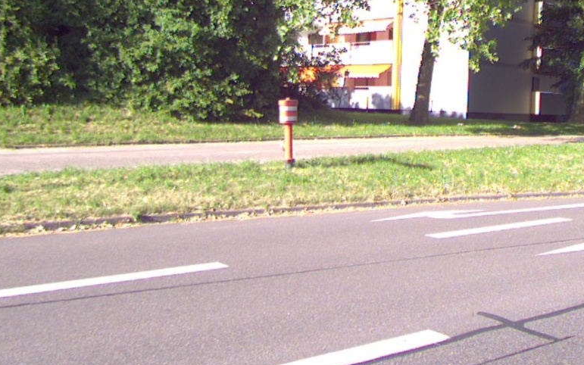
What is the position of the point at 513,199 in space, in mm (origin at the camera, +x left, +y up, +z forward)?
(-3900, -283, 13068)

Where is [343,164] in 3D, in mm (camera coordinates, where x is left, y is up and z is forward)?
(-999, 343, 14503)

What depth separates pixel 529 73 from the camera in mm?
46140

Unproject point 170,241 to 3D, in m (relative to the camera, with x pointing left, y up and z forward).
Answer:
(1.39, -0.65, 8.84)

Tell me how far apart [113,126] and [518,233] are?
38.1 ft

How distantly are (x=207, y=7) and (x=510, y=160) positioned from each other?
940cm

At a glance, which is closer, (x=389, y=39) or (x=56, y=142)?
(x=56, y=142)

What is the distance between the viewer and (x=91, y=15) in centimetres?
2025

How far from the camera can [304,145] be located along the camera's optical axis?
17610 mm

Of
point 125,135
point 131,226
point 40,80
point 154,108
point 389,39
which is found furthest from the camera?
point 389,39

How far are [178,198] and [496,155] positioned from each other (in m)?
8.40

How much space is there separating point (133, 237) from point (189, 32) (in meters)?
12.0

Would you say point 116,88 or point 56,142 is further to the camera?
point 116,88

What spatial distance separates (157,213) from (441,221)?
3.94m

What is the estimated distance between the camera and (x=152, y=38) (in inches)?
769

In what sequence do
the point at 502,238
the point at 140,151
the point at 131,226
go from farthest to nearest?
the point at 140,151
the point at 131,226
the point at 502,238

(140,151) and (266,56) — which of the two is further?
(266,56)

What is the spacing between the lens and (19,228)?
31.1 ft

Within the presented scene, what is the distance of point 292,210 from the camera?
11.4m

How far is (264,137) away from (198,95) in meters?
2.25

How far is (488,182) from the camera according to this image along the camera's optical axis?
13831 millimetres

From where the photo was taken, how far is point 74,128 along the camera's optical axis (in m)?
17.7

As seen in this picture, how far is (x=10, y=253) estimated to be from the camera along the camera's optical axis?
8193 millimetres
